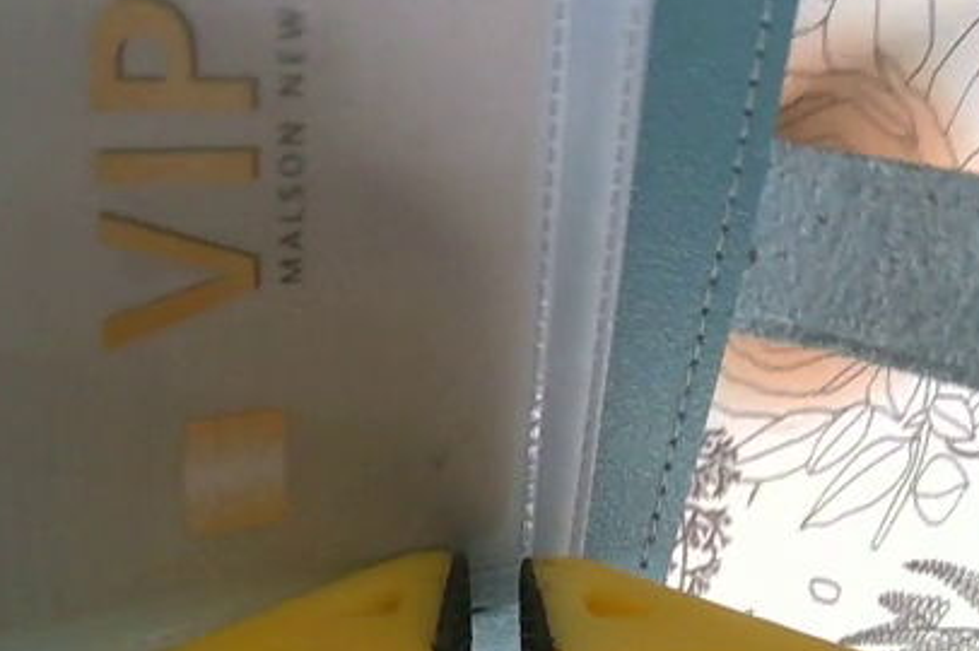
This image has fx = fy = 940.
How far sideways must you move the gripper to be aligned with the card holder @ <722, 83>, in cm? Round it. Format: JSON Use signs: + is left.

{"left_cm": -2}

Compute the distance along the gripper's forward axis from the finger tips to the card holder @ <722, 83>. Give it in cm. Round it. Format: JSON

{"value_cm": 2}

vertical offset, wrist-cam image, gripper line to the card holder @ <722, 83>
Give it in cm. Round it. Format: JSON Count up as positive.

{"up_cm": 5}

